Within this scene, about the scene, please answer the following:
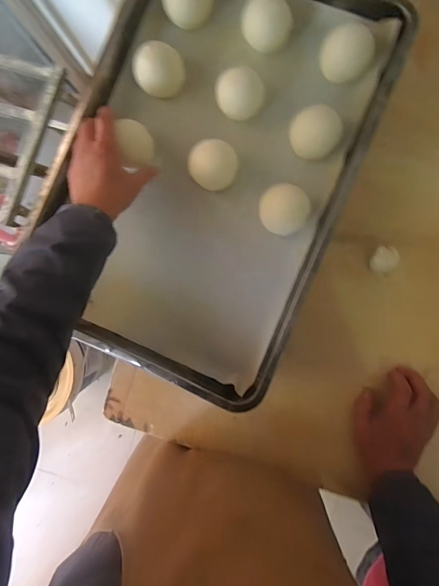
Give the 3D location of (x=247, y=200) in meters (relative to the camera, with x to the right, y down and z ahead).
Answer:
(0.041, -0.137, 0.484)

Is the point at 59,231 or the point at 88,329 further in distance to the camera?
the point at 88,329

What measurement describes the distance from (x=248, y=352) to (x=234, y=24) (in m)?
0.493

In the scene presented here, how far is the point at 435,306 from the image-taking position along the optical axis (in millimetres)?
530

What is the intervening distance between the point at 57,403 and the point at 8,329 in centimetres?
79.6

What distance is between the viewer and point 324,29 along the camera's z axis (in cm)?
47.1

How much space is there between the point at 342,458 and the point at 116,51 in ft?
2.288

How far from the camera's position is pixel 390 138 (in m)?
0.528

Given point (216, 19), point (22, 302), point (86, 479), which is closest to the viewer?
point (22, 302)

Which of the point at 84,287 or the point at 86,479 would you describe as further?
the point at 86,479

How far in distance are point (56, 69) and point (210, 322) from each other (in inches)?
21.33

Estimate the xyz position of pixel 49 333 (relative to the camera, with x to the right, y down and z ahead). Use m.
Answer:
(-0.181, 0.042, 0.360)

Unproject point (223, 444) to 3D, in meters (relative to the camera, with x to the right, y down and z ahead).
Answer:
(0.006, 0.232, 0.538)

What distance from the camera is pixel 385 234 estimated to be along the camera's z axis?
528 millimetres

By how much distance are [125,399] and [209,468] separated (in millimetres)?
172

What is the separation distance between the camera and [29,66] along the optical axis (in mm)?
591

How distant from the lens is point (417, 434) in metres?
0.496

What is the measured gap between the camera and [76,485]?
138.2 cm

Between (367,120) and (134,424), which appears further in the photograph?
(134,424)

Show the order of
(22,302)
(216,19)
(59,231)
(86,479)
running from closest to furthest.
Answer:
(22,302) < (59,231) < (216,19) < (86,479)

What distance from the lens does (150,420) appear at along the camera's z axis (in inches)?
21.62

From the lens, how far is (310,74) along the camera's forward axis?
482mm

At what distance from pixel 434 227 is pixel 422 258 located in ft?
0.173
